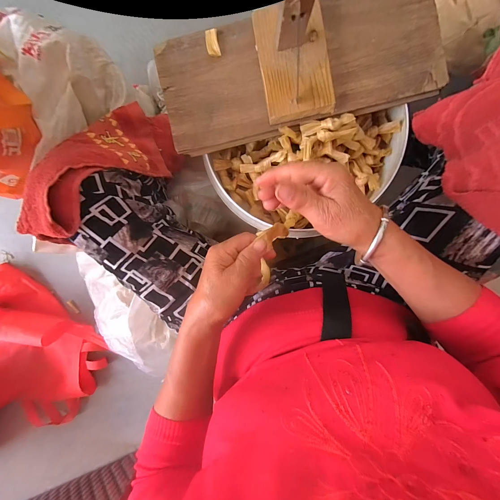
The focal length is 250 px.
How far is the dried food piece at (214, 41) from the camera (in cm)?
35.0
